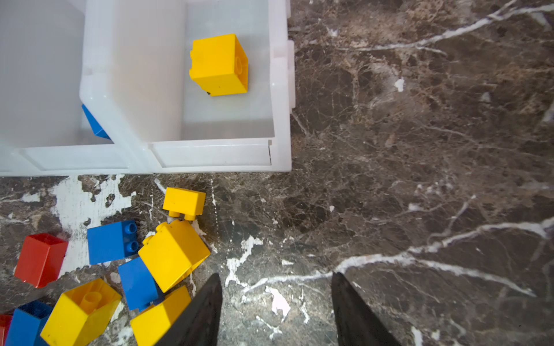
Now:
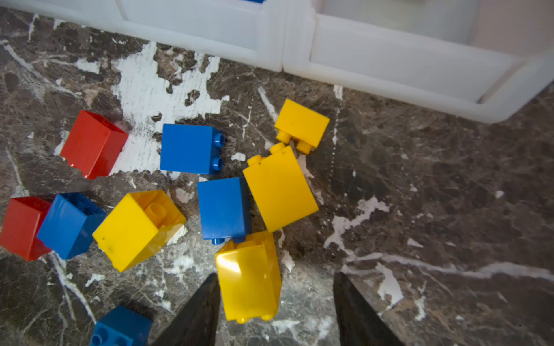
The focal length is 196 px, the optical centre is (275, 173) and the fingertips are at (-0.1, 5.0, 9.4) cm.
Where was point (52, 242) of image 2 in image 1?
out of view
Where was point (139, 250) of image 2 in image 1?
[75, 338]
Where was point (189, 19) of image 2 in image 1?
[83, 161]
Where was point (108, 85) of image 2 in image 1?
[48, 208]
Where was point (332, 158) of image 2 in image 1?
[216, 216]
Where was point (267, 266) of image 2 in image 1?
[169, 319]
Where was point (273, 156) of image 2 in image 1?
[156, 235]
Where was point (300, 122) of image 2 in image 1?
[179, 200]
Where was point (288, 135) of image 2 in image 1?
[174, 212]
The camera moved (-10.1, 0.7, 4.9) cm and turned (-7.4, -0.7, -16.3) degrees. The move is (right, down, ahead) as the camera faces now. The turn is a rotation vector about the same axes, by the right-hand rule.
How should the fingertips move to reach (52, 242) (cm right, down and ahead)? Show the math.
In image 1: out of view, so can't triangulate
Depth by eye ≈ 15.5 cm
Right of the camera ≈ -17.8 cm
Down from the camera ≈ 5.2 cm
From the fingertips = (right, down, depth) − fingertips = (-17.8, 5.2, 15.5) − (-0.1, 5.0, 9.4) = (-17.7, 0.2, 6.1) cm
Is that point where the fingertips would close? no
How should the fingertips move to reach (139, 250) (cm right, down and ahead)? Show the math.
In image 1: (75, 338)
Lens distortion: small
Corrected for the turn = (75, 338) rotated by (7.4, 0.7, 16.3) degrees = (63, 243)
Disparity in x = 63 − 139 = -76 px
Pixels from centre = 63 − 275 = -212 px
Depth = (focal length × move right − pixels from centre × move ahead) / disparity = (196 × (-10.1) − (-212) × 4.9) / (-76) = (-1979.6 − (-1038.8)) / (-76) = -940.8 / (-76) = 12.4 cm
Right of the camera ≈ -8.7 cm
Down from the camera ≈ 4.6 cm
From the fingertips = (right, down, depth) − fingertips = (-8.7, 4.6, 12.4) − (-0.1, 5.0, 9.4) = (-8.6, -0.4, 3.0) cm
Is that point where the fingertips would close? no
